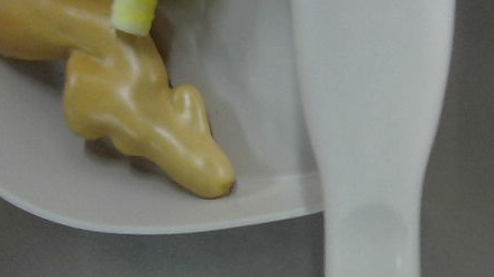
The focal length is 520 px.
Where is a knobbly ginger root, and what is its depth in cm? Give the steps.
Pixel: (119, 95)
Endpoints: (69, 126), (153, 43)
Apparent size = √((153 - 69)² + (126 - 43)²) = 118 px
True size ≈ 4.9 cm
Distance from the camera = focal length · true size / apparent size = 520 · 4.9 / 118 = 21.6 cm
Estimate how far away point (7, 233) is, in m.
0.29
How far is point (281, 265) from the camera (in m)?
0.24
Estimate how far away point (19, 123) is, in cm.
22.2
